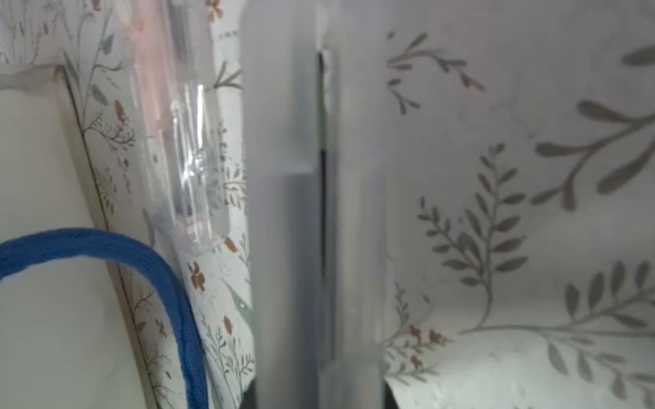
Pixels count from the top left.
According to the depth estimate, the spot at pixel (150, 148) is 20.2 cm from the camera.
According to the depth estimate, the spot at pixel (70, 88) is 27.5 cm from the camera.
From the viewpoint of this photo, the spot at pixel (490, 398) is 11.8 cm away.
